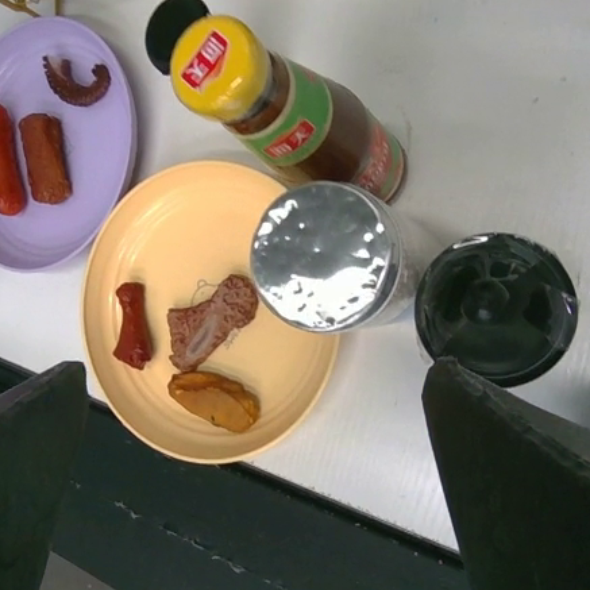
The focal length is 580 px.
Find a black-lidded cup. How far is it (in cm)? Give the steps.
Position in the image: (497, 309)
Edges: (421, 277), (574, 336)
Apparent span = sqrt((574 - 421)**2 + (336 - 277)**2) = 164 px
True span ~ 6.0 cm
Depth = focal length * true span / apparent span = 580 * 6.0 / 164 = 21.2 cm
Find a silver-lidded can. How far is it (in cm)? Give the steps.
Position in the image: (324, 257)
Edges: (304, 329), (371, 194)
Apparent span = sqrt((371 - 304)**2 + (329 - 194)**2) = 151 px
True span ~ 5.5 cm
Depth = focal length * true span / apparent span = 580 * 5.5 / 151 = 21.1 cm
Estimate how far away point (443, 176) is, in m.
0.343
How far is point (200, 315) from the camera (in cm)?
40.1
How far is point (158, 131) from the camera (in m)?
0.432
